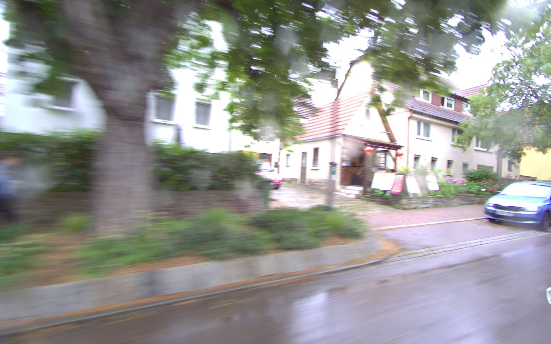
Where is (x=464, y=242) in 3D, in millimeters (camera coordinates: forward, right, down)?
(6716, 4418, 1588)

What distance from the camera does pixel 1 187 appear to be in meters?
5.14

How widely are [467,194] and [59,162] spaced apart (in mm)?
17688

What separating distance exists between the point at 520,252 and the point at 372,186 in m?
6.18

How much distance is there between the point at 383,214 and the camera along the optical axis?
1047 centimetres

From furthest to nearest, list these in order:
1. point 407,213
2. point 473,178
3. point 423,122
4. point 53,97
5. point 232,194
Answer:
point 423,122 → point 473,178 → point 407,213 → point 232,194 → point 53,97

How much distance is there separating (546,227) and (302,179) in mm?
12129

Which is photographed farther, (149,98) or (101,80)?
(149,98)

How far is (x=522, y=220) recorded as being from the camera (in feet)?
31.7

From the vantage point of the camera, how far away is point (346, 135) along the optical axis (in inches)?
617

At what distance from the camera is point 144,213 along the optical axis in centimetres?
463

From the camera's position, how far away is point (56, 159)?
22.5ft

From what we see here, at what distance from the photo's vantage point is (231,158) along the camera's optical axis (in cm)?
935

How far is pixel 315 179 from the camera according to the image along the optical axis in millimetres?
17444

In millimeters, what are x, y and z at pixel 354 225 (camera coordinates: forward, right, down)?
(6011, 1642, 1063)

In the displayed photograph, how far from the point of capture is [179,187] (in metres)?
7.96

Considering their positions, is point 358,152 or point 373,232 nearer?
point 373,232

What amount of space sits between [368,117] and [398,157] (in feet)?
13.8

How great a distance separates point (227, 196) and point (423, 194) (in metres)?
9.87

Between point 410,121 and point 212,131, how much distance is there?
13672 mm

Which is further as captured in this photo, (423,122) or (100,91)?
(423,122)

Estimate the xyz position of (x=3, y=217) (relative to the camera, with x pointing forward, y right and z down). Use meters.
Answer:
(5.02, -4.65, 0.74)

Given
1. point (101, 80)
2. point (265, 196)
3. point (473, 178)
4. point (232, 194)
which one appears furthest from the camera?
point (473, 178)
